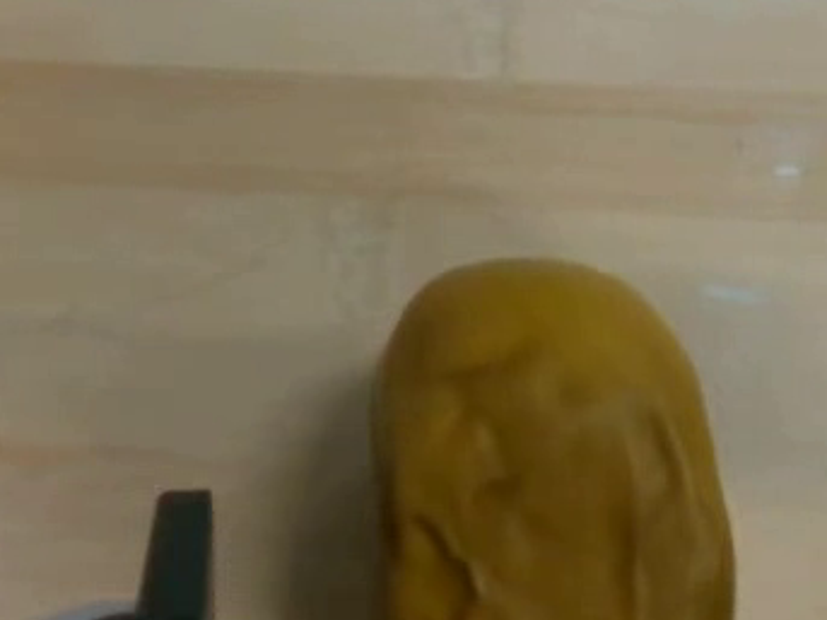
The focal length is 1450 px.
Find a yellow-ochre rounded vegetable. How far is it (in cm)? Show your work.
Position in the image: (560, 548)
Edges: (385, 519), (724, 506)
Apparent size = √((724 - 385)² + (519 - 506)²) = 339 px
Physical size ≈ 4.6 cm
Depth = focal length · physical size / apparent size = 1450 · 4.6 / 339 = 19.7 cm
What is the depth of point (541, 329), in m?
0.21
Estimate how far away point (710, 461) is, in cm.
20.1
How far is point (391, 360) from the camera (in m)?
0.22
